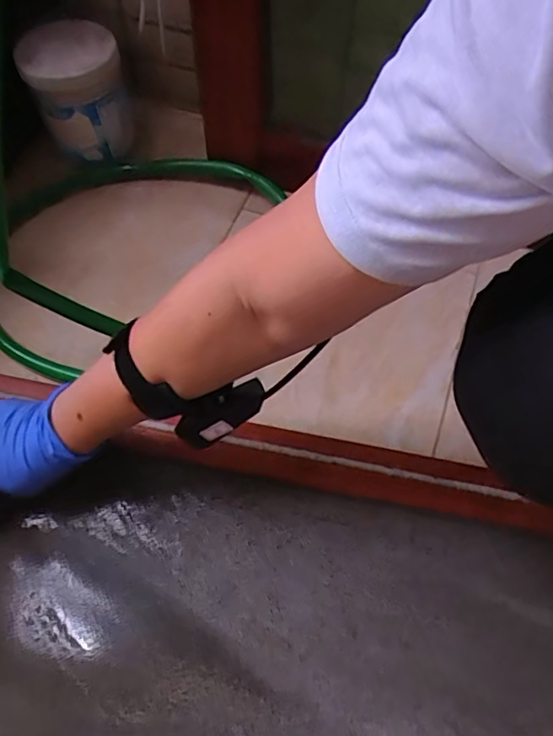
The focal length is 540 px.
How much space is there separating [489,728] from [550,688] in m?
0.058

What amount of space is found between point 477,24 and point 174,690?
0.476 m

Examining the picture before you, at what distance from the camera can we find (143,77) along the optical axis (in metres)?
0.751

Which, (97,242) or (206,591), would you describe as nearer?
(206,591)

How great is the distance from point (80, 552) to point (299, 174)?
1.688 feet

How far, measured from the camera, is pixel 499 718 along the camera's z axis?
0.424 m

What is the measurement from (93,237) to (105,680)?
1.587ft

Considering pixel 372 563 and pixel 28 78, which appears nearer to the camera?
pixel 372 563

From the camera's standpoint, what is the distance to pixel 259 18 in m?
0.526

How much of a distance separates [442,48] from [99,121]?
2.028 ft

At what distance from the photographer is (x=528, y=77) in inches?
5.95

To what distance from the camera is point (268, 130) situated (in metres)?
0.640

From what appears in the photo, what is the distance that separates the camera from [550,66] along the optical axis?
14.6cm

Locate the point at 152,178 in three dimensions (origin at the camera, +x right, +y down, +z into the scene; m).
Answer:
(-0.168, -0.257, 0.724)

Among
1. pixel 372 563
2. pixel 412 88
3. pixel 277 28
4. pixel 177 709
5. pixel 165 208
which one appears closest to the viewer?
pixel 412 88

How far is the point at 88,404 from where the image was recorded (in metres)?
0.389

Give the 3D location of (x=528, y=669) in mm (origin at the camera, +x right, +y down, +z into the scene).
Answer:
(202, 242, 440)

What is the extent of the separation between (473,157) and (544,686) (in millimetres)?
435

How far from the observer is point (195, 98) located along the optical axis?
80.3 cm

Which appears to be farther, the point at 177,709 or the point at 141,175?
the point at 141,175

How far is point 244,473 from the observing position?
0.507 meters

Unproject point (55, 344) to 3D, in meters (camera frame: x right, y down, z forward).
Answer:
(-0.246, -0.027, 0.598)

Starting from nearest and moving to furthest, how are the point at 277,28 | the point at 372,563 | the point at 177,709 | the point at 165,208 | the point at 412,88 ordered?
the point at 412,88 → the point at 177,709 → the point at 372,563 → the point at 277,28 → the point at 165,208
